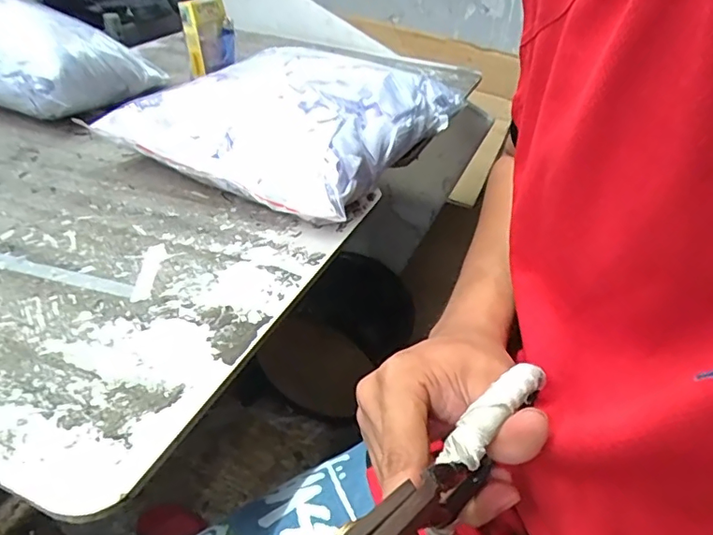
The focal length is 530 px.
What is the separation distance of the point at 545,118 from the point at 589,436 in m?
0.163

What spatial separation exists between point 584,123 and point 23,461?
34.0 cm

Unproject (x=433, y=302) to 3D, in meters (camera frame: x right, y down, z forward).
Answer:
(0.190, 0.086, 1.313)

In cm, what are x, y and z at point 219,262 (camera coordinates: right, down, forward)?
(-11.4, -0.4, 44.4)

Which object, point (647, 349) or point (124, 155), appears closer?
point (647, 349)

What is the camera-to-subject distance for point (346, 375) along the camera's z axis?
122.3cm

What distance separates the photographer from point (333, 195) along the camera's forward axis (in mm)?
468

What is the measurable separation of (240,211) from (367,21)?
0.865m

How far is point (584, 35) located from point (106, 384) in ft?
1.098

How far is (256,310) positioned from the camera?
398mm

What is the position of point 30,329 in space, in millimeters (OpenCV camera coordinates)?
(-226, 43, 369)

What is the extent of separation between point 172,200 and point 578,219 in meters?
0.381

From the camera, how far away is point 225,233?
477 mm

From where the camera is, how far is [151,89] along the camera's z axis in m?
0.736

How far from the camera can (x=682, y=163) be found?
0.706 feet

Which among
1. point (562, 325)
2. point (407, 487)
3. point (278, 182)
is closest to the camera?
point (407, 487)

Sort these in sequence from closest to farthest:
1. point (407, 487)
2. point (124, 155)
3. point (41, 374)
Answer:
point (407, 487)
point (41, 374)
point (124, 155)

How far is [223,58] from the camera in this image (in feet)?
2.321

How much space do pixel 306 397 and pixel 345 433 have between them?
14.3 cm

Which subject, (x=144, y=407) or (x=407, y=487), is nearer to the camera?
(x=407, y=487)

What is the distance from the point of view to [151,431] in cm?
31.3

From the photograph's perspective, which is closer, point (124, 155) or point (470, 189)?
point (124, 155)

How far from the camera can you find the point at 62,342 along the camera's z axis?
1.187 feet
